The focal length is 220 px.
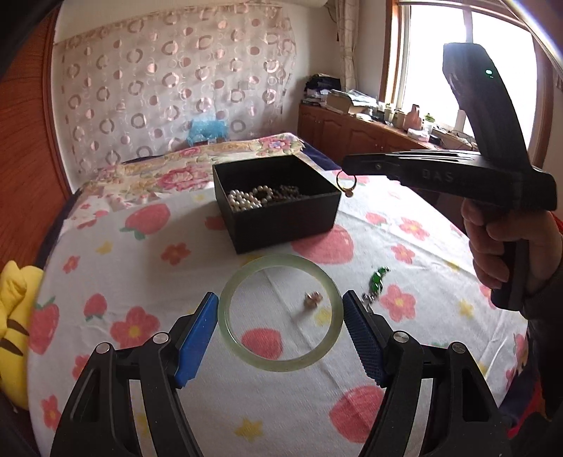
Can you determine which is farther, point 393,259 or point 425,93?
point 425,93

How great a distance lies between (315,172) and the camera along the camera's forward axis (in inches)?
10.90

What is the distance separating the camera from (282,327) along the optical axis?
0.173 meters

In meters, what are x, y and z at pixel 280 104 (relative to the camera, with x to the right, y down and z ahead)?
(-0.006, -1.366, 1.887)

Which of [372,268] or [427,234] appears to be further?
[427,234]

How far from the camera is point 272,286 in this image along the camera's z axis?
0.206 metres

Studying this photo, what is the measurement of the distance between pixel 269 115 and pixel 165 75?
1.102m

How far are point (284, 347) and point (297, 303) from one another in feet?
0.147

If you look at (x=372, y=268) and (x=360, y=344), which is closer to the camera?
(x=360, y=344)

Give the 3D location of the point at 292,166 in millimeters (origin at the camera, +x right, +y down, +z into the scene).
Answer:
(17, -112, 320)

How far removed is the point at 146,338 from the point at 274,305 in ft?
0.403

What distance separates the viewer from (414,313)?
18.4 centimetres

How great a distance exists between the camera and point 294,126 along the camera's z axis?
2135 millimetres

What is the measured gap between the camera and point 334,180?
0.387m

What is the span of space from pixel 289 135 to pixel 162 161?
0.854m

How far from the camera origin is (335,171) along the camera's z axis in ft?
1.382

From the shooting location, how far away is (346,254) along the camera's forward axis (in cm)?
24.4
